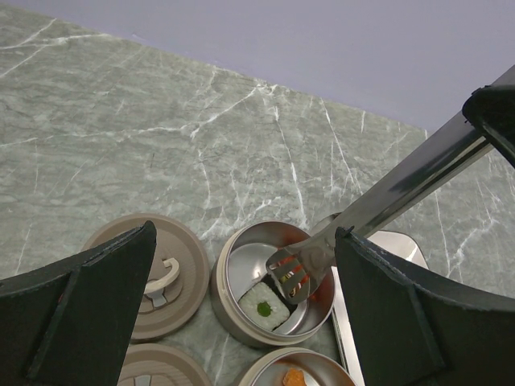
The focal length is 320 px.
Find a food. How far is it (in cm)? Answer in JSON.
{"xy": [260, 303], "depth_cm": 28.1}
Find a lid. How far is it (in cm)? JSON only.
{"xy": [175, 289], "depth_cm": 28.2}
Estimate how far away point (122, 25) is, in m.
0.450
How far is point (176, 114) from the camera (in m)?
0.415
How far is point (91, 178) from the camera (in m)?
0.327
